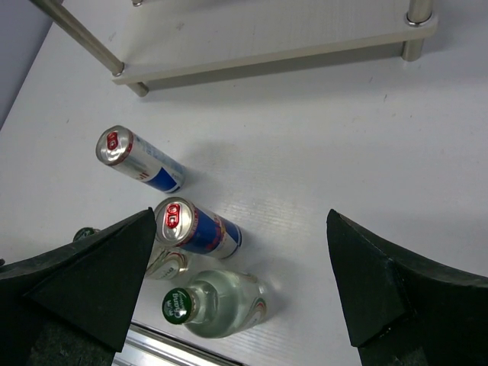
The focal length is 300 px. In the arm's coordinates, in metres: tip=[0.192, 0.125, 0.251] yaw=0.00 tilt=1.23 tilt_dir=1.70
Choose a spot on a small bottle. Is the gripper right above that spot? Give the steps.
Small bottle: at (223, 303)
Where the gripper would land: (319, 258)
Offset right in the image: about -0.068 m
Offset up in the image: about -0.046 m
Image right, in the arm's axes = (cos(yaw), sin(yaw)) = (cos(0.00), sin(0.00)) = (1.000, 0.000)
Image up, in the arm's axes = (-sin(yaw), cos(yaw)) = (0.000, 1.000)
Move = offset right * image right + offset up * image up = -0.068 * (1.000, 0.000) + (-0.046) * (0.000, 1.000) = (-0.068, -0.046) m
Target = tip + move = (0.192, 0.125) + (-0.068, -0.046) = (0.124, 0.079) m
Distance to move = sqrt((-0.068)^2 + (-0.046)^2) = 0.082 m
Lined up (within 0.02 m)? 0.082 >= 0.02, so no
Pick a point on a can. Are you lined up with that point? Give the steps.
Can: at (123, 150)
Where the gripper would land: (319, 258)
Offset right in the image: about -0.203 m
Offset up in the image: about 0.121 m
Image right, in the arm's axes = (cos(yaw), sin(yaw)) = (cos(0.00), sin(0.00)) = (1.000, 0.000)
Image up, in the arm's axes = (-sin(yaw), cos(yaw)) = (0.000, 1.000)
Move = offset right * image right + offset up * image up = -0.203 * (1.000, 0.000) + 0.121 * (0.000, 1.000) = (-0.203, 0.121) m
Target = tip + move = (0.192, 0.125) + (-0.203, 0.121) = (-0.011, 0.246) m
Distance to move = sqrt((-0.203)^2 + 0.121^2) = 0.236 m
Lined up (within 0.02 m)? 0.236 >= 0.02, so no
